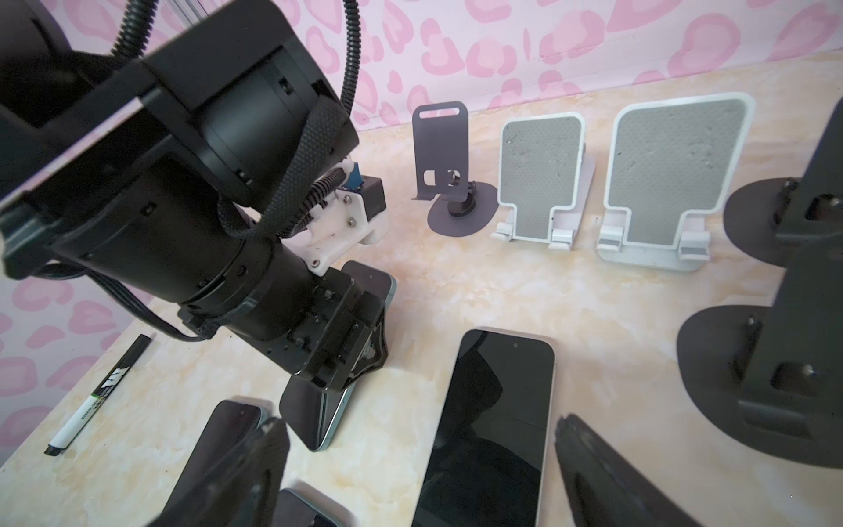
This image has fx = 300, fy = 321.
How far away along the pointing direction is the white-edged phone from the gripper fingertips?
Answer:
~7.8 cm
Which way to the white-edged phone from the tool tip, left or right?
Answer:
Right
Still short of the dark phone stand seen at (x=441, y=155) after the jaws advance 20 cm straight ahead?
Answer:
Yes
which direction should the robot hand go, and how much, to face the dark phone stand straight on
Answer:
Right 2.0 cm, then up 4.9 cm
